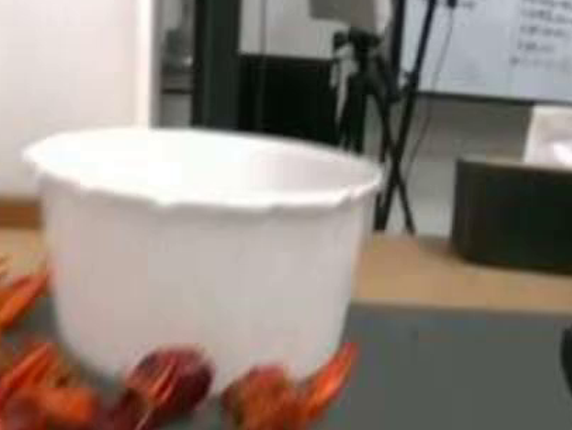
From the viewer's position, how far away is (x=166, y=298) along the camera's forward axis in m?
0.348

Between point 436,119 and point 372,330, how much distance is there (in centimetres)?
226.7

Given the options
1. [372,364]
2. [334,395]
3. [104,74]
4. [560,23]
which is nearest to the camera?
[334,395]

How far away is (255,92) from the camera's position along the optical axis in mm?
2655

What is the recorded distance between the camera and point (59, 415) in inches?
12.30

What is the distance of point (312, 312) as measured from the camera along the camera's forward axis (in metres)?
0.377

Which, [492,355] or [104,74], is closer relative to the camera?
[492,355]

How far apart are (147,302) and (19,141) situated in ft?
1.245

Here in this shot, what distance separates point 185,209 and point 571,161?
1.657 ft

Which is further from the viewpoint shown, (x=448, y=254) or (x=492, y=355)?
(x=448, y=254)

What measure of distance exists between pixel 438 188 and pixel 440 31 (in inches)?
18.65

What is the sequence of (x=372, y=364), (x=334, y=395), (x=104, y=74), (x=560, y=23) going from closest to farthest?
(x=334, y=395), (x=372, y=364), (x=104, y=74), (x=560, y=23)

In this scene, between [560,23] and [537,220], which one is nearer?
[537,220]

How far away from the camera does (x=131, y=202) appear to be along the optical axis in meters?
0.337

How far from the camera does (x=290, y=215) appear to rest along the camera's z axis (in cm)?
34.9

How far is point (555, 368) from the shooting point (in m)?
0.468

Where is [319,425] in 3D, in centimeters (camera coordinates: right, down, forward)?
(1.6, 8.3, 36.0)

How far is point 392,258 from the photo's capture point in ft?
2.252

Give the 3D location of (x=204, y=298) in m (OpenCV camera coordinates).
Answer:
(-0.043, 0.032, 0.347)

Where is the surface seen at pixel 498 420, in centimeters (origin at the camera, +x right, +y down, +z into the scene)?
(11.6, 8.6, 38.9)

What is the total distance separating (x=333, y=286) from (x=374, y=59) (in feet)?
5.271

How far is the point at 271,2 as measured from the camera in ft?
8.496

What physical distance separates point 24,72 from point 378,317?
38.2cm
